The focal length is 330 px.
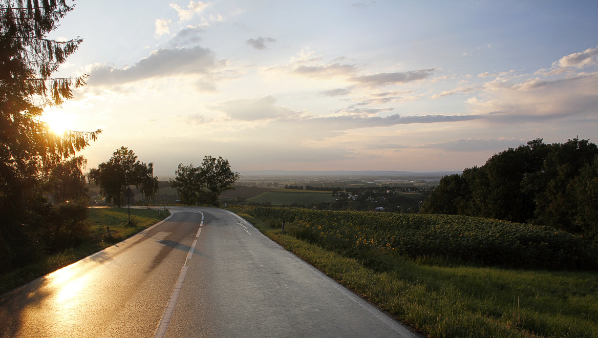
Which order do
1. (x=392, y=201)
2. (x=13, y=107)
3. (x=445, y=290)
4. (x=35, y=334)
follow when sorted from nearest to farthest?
1. (x=35, y=334)
2. (x=445, y=290)
3. (x=13, y=107)
4. (x=392, y=201)

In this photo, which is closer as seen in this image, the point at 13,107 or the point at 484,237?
the point at 13,107

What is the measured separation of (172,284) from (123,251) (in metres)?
6.09

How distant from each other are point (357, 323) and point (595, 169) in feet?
102

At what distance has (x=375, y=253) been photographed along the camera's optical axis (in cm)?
1106

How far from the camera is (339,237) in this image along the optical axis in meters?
13.8

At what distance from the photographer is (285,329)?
176 inches

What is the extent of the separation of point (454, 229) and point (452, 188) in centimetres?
2899

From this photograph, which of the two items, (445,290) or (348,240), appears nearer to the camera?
(445,290)

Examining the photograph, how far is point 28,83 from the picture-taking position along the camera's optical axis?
8.61m

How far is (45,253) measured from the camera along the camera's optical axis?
1107 centimetres

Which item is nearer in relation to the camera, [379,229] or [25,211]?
[25,211]

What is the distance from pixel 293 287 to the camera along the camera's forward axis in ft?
22.0

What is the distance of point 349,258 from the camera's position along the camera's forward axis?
32.1ft

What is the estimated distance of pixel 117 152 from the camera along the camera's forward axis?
49.9 meters

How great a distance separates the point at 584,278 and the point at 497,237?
3.90 m

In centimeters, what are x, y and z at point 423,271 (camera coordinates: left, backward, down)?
(-395, -1040, 325)

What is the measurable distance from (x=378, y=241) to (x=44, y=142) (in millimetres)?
13046

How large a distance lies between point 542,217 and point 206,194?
5397 centimetres

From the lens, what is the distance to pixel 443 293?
6.34 m

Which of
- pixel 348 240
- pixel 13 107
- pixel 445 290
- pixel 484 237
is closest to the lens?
pixel 445 290

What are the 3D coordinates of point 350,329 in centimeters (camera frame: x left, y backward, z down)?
(-71, -444, 218)

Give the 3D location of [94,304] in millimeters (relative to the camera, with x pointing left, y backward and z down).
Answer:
(3621, -5793, 2397)
